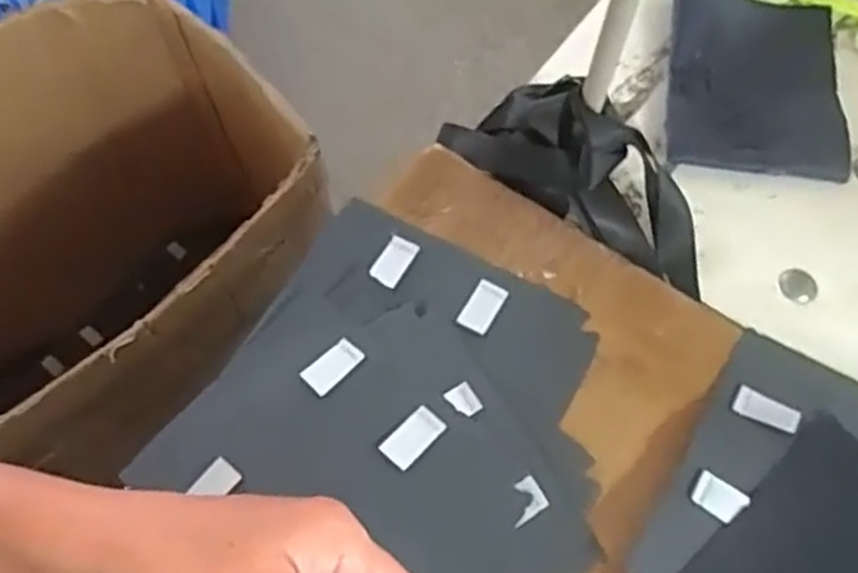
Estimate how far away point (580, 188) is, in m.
0.53
